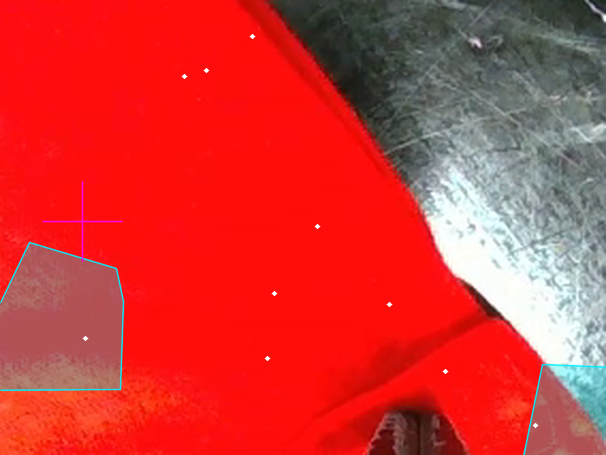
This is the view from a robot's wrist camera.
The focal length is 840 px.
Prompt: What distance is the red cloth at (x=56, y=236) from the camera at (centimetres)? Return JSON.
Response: {"result_cm": 14.3}

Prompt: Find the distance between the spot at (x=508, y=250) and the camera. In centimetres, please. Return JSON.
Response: {"result_cm": 14.4}

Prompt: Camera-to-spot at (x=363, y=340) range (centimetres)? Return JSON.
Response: {"result_cm": 14.5}

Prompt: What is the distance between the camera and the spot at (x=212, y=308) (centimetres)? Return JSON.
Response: {"result_cm": 14.4}

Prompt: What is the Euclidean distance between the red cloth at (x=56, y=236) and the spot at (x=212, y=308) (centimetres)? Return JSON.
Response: {"result_cm": 2.7}

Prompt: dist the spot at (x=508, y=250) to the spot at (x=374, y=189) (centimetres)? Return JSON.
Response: {"result_cm": 2.6}

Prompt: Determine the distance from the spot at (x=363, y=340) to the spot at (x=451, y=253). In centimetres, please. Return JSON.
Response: {"result_cm": 2.2}

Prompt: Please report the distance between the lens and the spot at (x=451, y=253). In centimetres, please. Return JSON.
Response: {"result_cm": 14.4}

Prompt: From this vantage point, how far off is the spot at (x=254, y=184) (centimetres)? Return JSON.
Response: {"result_cm": 14.1}

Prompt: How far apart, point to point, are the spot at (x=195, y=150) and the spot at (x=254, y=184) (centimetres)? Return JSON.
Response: {"result_cm": 1.1}

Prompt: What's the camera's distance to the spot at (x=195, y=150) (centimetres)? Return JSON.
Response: {"result_cm": 14.0}

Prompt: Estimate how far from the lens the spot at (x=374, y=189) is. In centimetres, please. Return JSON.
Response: {"result_cm": 14.1}

